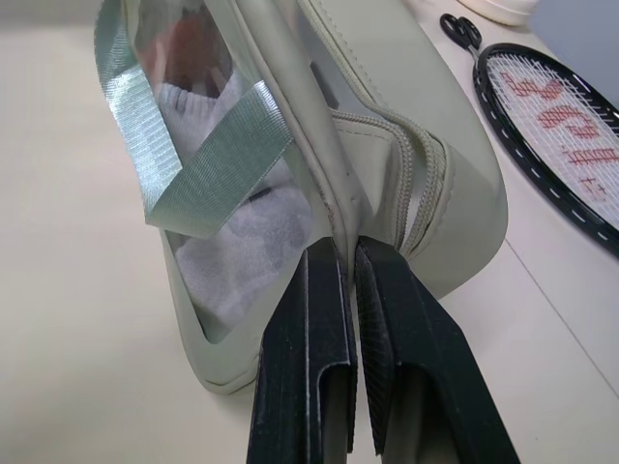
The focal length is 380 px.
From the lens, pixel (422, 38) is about 0.15 metres away.
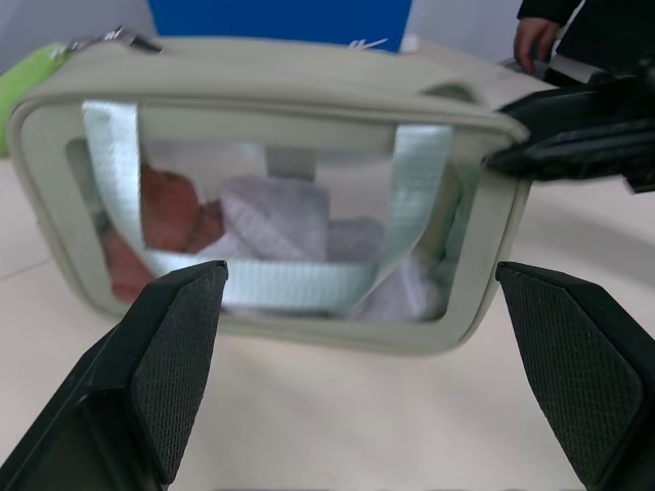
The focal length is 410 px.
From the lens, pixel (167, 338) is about 0.07 metres away.
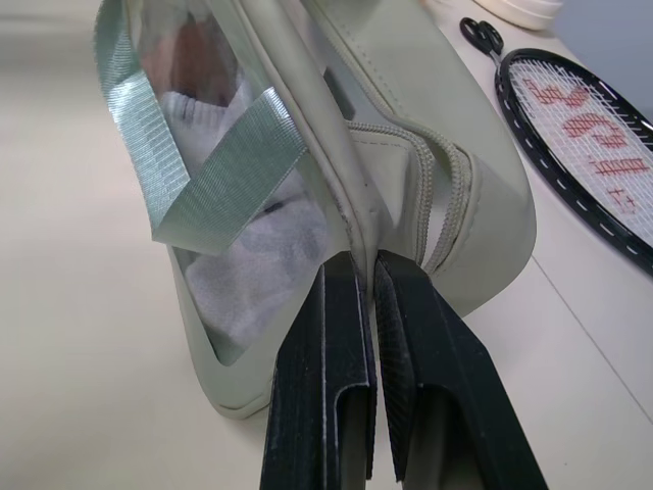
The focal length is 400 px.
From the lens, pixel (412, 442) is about 0.06 metres away.
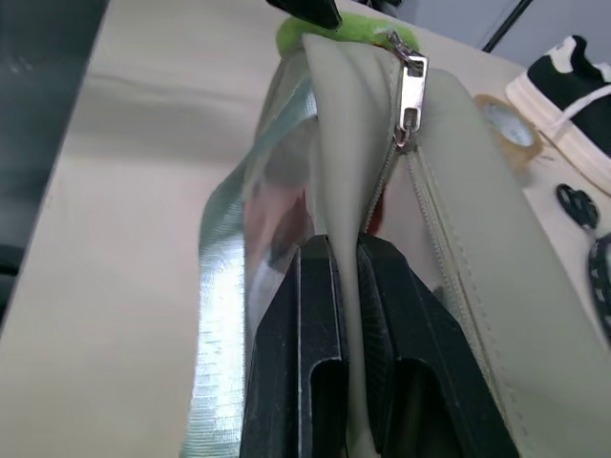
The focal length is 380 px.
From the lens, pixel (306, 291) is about 0.07 metres away.
